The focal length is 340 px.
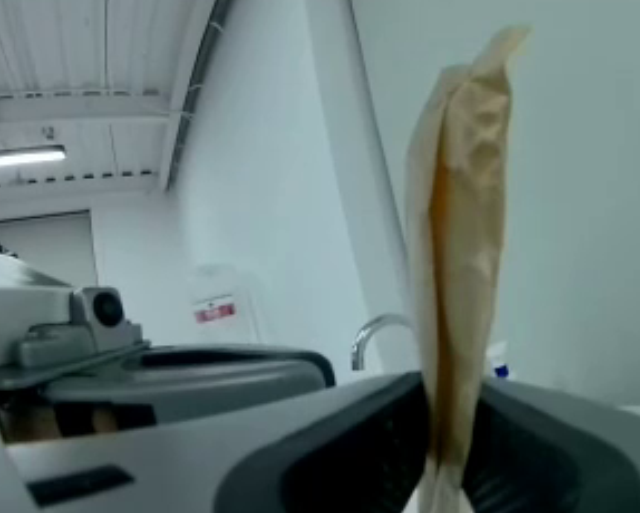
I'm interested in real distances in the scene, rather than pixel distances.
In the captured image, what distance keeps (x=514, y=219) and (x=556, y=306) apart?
196 mm

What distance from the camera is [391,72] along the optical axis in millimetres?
851

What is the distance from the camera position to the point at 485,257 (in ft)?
0.23

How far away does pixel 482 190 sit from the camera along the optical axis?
0.218ft

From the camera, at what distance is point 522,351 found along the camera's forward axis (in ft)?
2.03

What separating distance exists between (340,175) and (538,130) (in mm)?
514

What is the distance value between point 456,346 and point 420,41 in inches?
34.96

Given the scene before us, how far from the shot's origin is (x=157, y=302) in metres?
4.22

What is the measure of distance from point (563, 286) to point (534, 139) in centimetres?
29.3

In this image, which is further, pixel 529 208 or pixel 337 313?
pixel 337 313

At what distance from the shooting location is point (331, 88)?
36.11 inches

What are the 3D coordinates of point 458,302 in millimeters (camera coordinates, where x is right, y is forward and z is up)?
(33, 78, -12)

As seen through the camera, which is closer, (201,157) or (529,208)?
(529,208)

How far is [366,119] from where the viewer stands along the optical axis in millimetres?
945

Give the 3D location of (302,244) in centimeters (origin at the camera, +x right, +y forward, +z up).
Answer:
(-5.7, 112.2, 3.8)

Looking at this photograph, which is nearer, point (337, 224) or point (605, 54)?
point (605, 54)

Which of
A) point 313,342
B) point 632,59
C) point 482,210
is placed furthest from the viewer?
point 313,342

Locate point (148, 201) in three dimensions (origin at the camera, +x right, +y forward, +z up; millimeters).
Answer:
(-2158, 4353, 617)

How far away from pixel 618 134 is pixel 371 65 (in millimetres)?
751

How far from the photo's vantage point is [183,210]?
149.48 inches

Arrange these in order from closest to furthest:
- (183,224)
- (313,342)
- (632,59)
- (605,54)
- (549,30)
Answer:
(632,59) < (605,54) < (549,30) < (313,342) < (183,224)

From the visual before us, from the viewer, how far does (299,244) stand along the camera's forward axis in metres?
1.14

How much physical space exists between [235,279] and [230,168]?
0.55 meters
